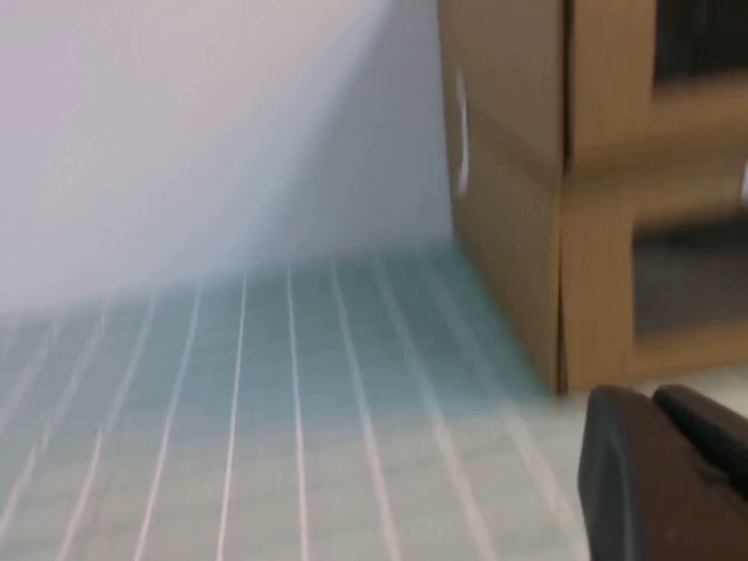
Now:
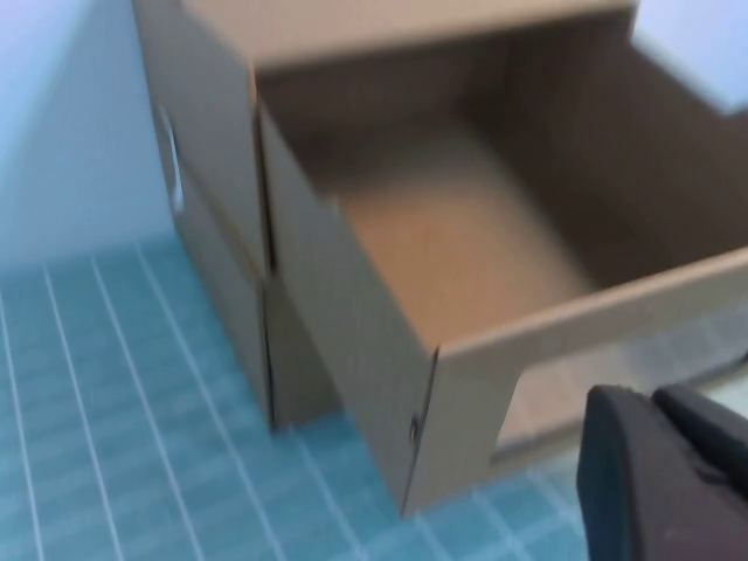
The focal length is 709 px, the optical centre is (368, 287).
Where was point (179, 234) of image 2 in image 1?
[458, 230]
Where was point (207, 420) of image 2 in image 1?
[481, 378]
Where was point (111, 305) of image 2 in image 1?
[389, 287]
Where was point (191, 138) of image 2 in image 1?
[487, 76]
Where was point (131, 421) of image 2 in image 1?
[403, 374]
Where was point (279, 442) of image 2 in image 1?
[563, 409]
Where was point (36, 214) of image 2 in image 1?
[331, 199]
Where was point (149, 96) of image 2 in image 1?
[443, 79]
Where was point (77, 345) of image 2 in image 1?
[356, 315]
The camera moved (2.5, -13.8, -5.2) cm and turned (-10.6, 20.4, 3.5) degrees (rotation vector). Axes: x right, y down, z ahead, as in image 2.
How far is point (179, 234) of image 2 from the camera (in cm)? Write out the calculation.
Same point in image 1: (458, 230)
Lens distortion: small
Corrected for the turn = (458, 230) rotated by (10.6, -20.4, -3.5) degrees = (192, 93)
Parallax in y = 93 − 234 = -141 px
Pixels from centre = 93 − 287 = -194 px
Depth = (focal length × move down − pixels from centre × move ahead) ÷ parallax = (709 × (-13.8) − (-194) × (-5.2)) ÷ (-141) = (-9784.2 − 1008.8) ÷ (-141) = -10793 ÷ (-141) = 76.5 cm
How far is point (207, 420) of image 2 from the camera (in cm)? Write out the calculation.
Same point in image 1: (481, 378)
Lens distortion: small
Corrected for the turn = (481, 378) rotated by (10.6, -20.4, -3.5) degrees = (227, 246)
Parallax in y = 246 − 420 = -174 px
Pixels from centre = 246 − 287 = -41 px
Depth = (focal length × move down − pixels from centre × move ahead) ÷ parallax = (709 × (-13.8) − (-41) × (-5.2)) ÷ (-174) = (-9784.2 − 213.2) ÷ (-174) = -9997.4 ÷ (-174) = 57.5 cm
